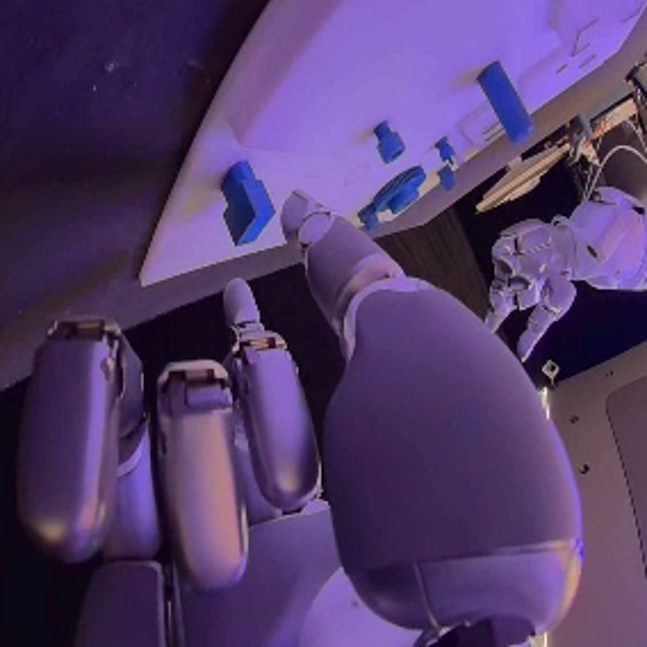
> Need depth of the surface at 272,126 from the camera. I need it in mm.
Estimated at 97 mm.
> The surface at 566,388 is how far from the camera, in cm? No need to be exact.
Looks like 241 cm.
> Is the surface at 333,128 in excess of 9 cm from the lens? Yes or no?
yes
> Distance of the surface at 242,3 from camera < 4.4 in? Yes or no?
yes
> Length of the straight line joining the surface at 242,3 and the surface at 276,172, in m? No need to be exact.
About 0.08 m, straight-line.
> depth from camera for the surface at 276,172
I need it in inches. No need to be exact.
About 6 in.
